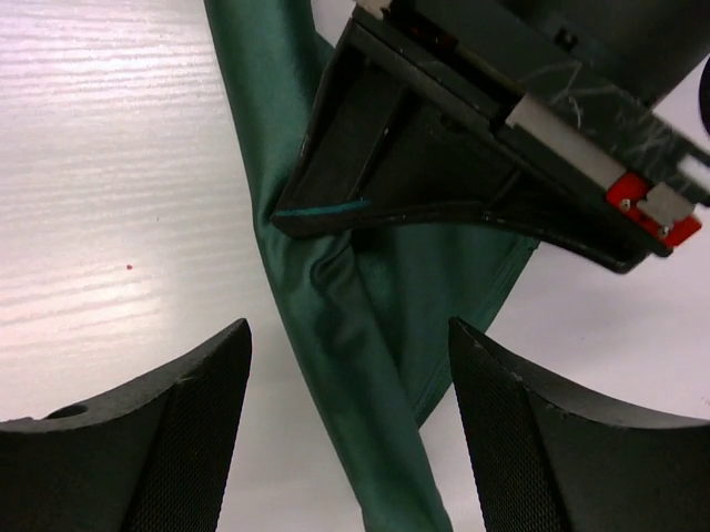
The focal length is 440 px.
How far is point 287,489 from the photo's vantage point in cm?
20.9

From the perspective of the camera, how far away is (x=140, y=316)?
179mm

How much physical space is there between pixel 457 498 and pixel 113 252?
213 millimetres

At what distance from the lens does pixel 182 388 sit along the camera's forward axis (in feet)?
0.297

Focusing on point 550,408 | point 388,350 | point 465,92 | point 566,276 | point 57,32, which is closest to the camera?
point 550,408

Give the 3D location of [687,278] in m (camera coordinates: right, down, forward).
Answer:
(0.203, 0.007, 0.261)

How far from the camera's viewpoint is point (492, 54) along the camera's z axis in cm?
9.4

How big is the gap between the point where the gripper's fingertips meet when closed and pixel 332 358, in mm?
51

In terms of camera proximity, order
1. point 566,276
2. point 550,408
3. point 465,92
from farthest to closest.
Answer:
point 566,276 → point 465,92 → point 550,408

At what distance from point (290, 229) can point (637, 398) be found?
0.239 m

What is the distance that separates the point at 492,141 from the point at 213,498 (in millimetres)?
114

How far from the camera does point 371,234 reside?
0.200 m

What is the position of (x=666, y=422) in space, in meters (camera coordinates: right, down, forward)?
(0.046, 0.023, 0.063)

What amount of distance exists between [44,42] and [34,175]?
48 mm

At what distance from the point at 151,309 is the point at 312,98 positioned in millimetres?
109

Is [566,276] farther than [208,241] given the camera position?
Yes

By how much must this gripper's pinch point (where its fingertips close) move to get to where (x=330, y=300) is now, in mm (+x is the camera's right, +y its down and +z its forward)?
(-8, -6, 43)

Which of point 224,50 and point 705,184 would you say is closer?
point 705,184

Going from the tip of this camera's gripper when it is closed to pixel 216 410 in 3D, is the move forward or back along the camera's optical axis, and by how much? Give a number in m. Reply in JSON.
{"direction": "back", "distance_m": 0.038}

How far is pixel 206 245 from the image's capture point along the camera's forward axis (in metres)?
0.183

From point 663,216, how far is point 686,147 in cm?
1.5

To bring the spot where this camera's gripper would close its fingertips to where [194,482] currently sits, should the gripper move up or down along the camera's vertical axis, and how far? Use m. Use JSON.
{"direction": "down", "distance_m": 0.028}

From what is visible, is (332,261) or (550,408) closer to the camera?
(550,408)

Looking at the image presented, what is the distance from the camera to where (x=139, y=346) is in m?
0.181

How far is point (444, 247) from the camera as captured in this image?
21.2cm

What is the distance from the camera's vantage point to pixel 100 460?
6.1cm

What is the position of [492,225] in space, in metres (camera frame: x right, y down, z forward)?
(0.040, -0.012, 0.126)
